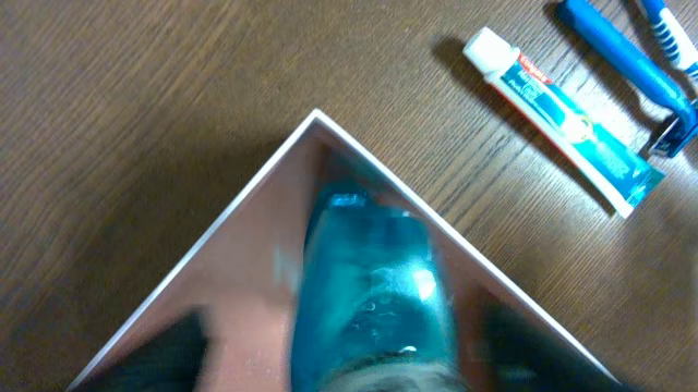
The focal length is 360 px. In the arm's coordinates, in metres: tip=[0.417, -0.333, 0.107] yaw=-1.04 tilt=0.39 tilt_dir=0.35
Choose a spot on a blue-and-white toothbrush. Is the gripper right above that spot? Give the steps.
Blue-and-white toothbrush: pixel (668, 31)
Going straight down, the gripper lands at: (335, 239)
Error right in the image ≈ 0.192 m
Error up in the image ≈ 0.123 m
Image right, in the arm's axes = (cos(yaw), sin(yaw)) = (cos(-1.04), sin(-1.04)) = (0.506, -0.862)
Image up, in the arm's axes = (-sin(yaw), cos(yaw)) = (0.862, 0.506)
Move = error right × image right + error up × image up = 0.192 × (0.506, -0.862) + 0.123 × (0.862, 0.506) = (0.203, -0.103) m
Target = tip + move = (0.417, -0.333) + (0.203, -0.103) = (0.620, -0.436) m
Length of the move = √(0.203² + (-0.103)²) = 0.228 m
Lined up (within 0.02 m)? 0.228 ≥ 0.02, so no
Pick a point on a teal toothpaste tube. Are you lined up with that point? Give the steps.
Teal toothpaste tube: pixel (616, 170)
Going straight down, the gripper lands at: (335, 239)
Error right in the image ≈ 0.165 m
Error up in the image ≈ 0.042 m
Image right, in the arm's axes = (cos(yaw), sin(yaw)) = (cos(-1.04), sin(-1.04)) = (0.506, -0.862)
Image up, in the arm's axes = (-sin(yaw), cos(yaw)) = (0.862, 0.506)
Move = error right × image right + error up × image up = 0.165 × (0.506, -0.862) + 0.042 × (0.862, 0.506) = (0.120, -0.121) m
Target = tip + move = (0.417, -0.333) + (0.120, -0.121) = (0.537, -0.454) m
Length of the move = √(0.120² + (-0.121)²) = 0.170 m
Lined up (within 0.02 m)? 0.170 ≥ 0.02, so no
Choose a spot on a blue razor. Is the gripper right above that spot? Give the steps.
Blue razor: pixel (580, 15)
Going straight down, the gripper lands at: (335, 239)
Error right in the image ≈ 0.137 m
Error up in the image ≈ 0.129 m
Image right, in the arm's axes = (cos(yaw), sin(yaw)) = (cos(-1.04), sin(-1.04)) = (0.506, -0.862)
Image up, in the arm's axes = (-sin(yaw), cos(yaw)) = (0.862, 0.506)
Move = error right × image right + error up × image up = 0.137 × (0.506, -0.862) + 0.129 × (0.862, 0.506) = (0.181, -0.053) m
Target = tip + move = (0.417, -0.333) + (0.181, -0.053) = (0.598, -0.386) m
Length of the move = √(0.181² + (-0.053)²) = 0.189 m
Lined up (within 0.02 m)? 0.189 ≥ 0.02, so no
